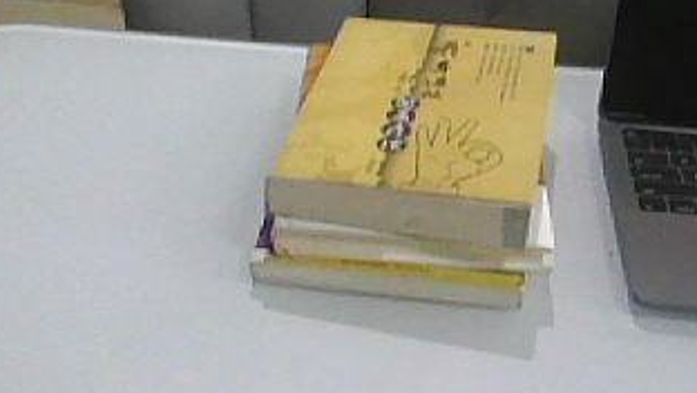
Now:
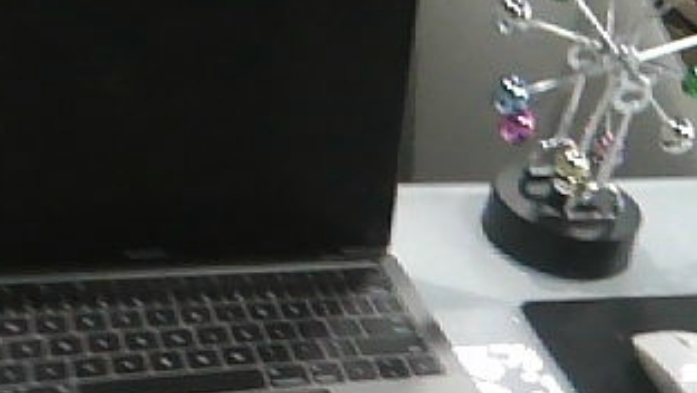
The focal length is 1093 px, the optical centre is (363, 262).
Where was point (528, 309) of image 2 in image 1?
out of view
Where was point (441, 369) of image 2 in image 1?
out of view
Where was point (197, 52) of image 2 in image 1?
out of view
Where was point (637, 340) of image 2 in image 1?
out of view
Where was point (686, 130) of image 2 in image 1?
out of view
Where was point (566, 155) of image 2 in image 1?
out of view
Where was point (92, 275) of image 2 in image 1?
out of view
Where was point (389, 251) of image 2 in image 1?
out of view
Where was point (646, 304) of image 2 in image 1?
out of view
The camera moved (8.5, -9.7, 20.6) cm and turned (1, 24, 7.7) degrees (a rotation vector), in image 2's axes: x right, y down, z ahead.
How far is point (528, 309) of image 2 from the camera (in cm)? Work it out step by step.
Match in image 1: out of view, so can't triangulate
Depth ≈ 67.5 cm
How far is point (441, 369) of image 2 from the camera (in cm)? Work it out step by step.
Match in image 1: out of view, so can't triangulate
Depth ≈ 59.8 cm
